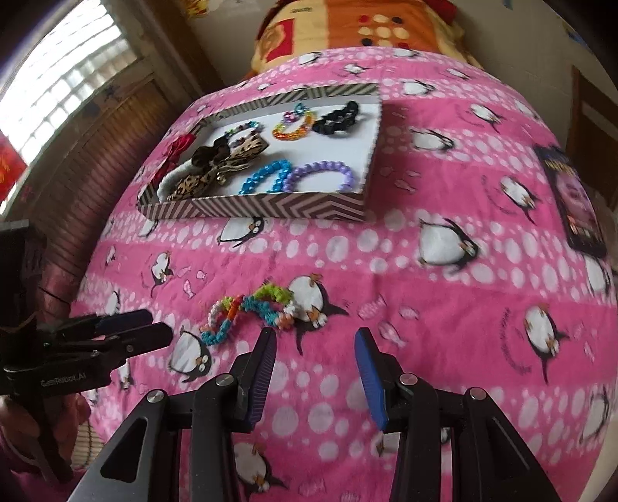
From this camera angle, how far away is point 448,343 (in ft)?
0.445

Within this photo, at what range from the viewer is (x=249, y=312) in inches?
7.33

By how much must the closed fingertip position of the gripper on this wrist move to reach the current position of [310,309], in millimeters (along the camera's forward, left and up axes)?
(45, 2, 10)

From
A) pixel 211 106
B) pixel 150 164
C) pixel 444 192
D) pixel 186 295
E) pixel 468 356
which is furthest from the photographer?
pixel 211 106

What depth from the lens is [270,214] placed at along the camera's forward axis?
0.714 feet

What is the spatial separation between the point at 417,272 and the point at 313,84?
37.5 cm

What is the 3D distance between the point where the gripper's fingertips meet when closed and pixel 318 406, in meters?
0.054

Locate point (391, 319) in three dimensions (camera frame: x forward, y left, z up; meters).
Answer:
(0.155, -0.055, -0.031)

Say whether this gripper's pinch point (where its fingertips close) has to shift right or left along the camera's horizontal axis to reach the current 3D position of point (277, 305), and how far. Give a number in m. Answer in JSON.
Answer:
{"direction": "left", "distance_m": 0.027}

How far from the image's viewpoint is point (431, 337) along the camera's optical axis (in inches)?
5.55

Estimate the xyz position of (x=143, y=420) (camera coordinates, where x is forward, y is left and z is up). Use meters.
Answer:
(0.052, 0.054, -0.048)

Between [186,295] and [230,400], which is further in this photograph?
[186,295]

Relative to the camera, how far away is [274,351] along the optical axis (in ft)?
0.365

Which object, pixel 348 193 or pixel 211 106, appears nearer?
pixel 348 193

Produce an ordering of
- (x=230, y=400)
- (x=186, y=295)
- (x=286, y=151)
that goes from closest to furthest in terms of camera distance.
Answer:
(x=230, y=400), (x=186, y=295), (x=286, y=151)

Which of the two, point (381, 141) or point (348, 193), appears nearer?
point (348, 193)

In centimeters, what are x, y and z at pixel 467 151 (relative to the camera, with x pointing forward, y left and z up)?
(19.6, -17.3, 13.5)

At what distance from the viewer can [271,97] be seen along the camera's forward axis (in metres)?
0.298

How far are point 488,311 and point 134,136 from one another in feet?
2.840

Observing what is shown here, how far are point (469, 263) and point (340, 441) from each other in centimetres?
15.8

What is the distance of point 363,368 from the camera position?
10.0 cm

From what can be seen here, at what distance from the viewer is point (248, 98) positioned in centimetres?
37.9

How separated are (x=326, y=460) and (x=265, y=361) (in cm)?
9.5

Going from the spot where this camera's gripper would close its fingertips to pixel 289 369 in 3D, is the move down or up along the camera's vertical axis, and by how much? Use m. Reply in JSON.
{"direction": "down", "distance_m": 0.031}

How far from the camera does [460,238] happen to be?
163 millimetres

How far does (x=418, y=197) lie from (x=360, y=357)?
0.505 feet

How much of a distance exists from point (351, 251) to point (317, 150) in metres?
0.144
